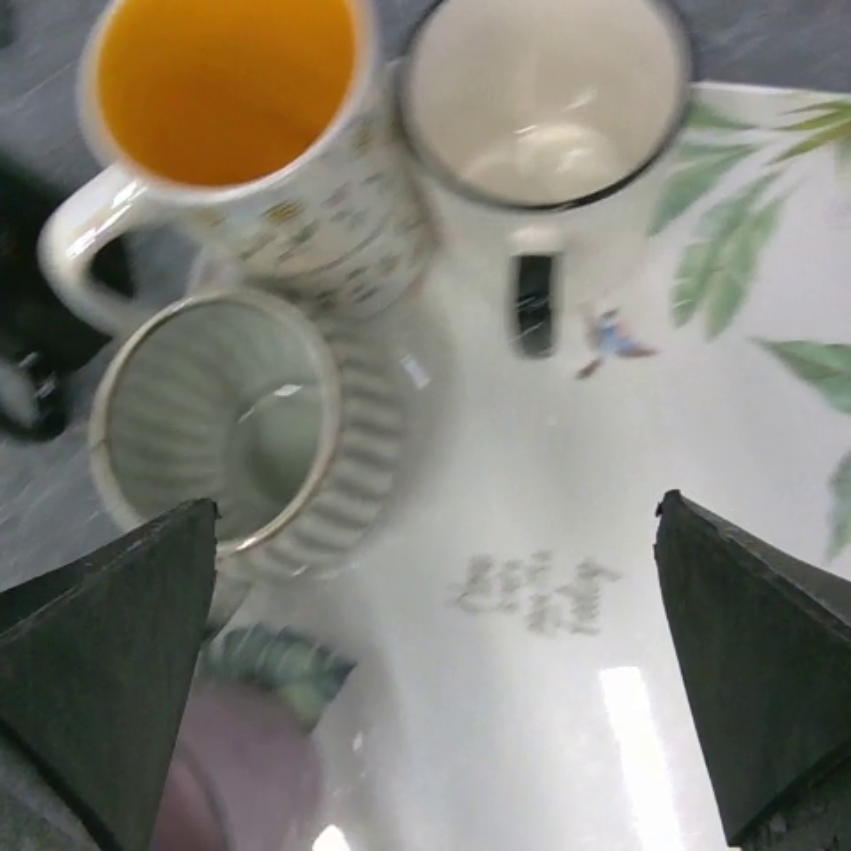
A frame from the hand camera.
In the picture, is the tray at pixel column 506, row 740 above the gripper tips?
no
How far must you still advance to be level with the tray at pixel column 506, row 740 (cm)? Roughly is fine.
1 centimetre
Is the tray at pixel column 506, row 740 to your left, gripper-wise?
no
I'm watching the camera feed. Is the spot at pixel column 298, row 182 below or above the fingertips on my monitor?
above
